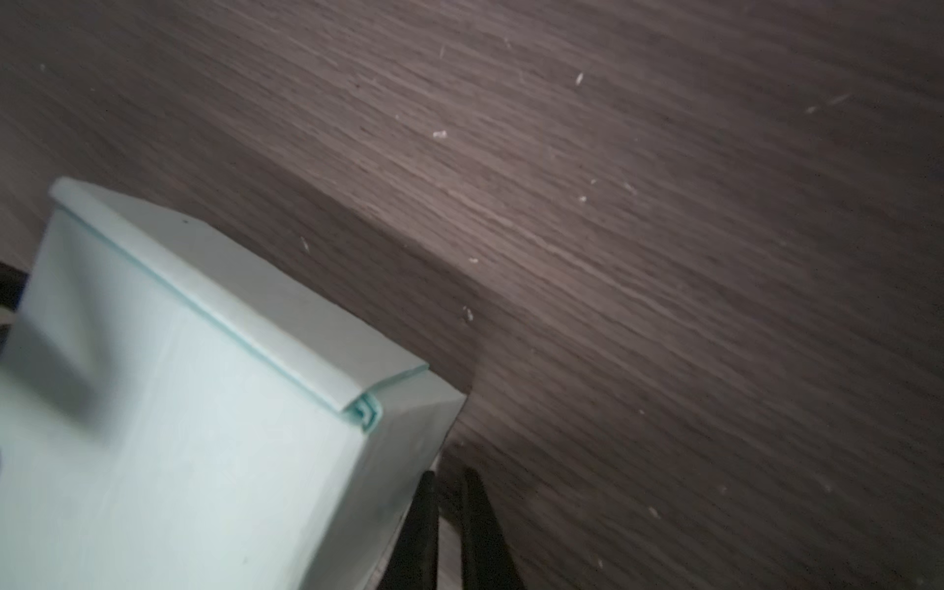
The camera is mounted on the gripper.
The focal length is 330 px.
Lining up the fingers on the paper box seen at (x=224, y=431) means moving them 45 millimeters to the left and 34 millimeters up.
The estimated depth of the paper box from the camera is 68 millimeters.
